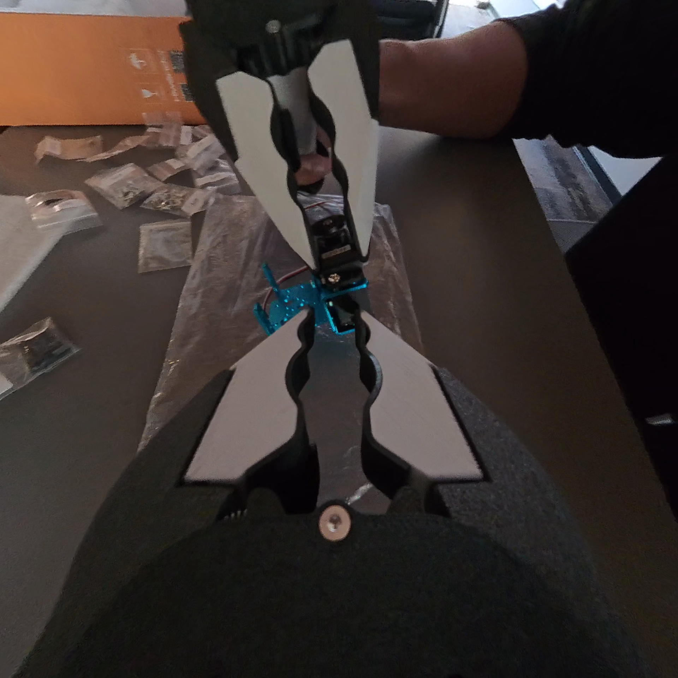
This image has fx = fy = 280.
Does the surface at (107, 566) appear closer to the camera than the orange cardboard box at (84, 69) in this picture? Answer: yep
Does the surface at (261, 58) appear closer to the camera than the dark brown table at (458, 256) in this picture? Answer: yep
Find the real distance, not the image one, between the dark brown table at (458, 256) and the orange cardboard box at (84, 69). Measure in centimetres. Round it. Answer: Around 41 centimetres.
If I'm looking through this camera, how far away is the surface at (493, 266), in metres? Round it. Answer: Estimated at 0.25 metres.
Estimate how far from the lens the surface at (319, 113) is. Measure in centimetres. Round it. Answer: Depth: 14 centimetres.
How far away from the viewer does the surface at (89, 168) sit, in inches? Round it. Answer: It's roughly 11 inches from the lens.
